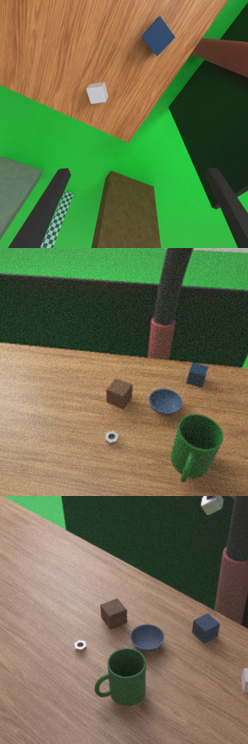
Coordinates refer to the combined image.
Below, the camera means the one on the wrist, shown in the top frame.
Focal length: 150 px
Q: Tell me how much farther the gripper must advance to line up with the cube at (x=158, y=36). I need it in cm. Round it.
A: About 26cm.
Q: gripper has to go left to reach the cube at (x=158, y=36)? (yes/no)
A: No.
